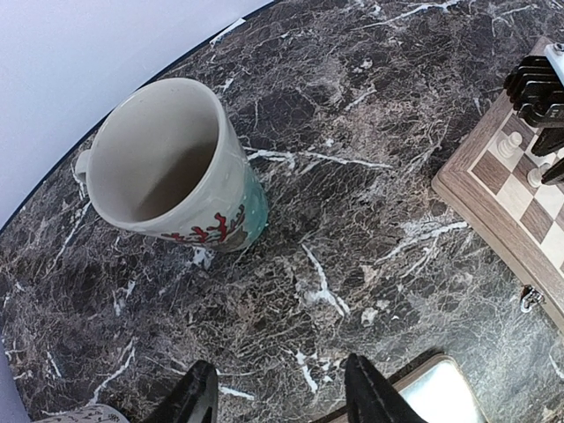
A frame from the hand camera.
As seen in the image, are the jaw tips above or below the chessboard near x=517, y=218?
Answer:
below
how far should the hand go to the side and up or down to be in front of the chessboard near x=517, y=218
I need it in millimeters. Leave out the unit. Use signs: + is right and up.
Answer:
202, 2
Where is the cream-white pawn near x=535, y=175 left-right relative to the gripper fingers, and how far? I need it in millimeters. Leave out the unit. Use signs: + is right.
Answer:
224
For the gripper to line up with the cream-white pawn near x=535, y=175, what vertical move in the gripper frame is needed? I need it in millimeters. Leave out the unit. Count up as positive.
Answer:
37
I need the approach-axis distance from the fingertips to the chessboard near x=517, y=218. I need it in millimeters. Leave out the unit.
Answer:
118
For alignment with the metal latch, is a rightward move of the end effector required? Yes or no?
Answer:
yes
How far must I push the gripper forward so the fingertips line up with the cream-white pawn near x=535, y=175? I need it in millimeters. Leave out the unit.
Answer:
129
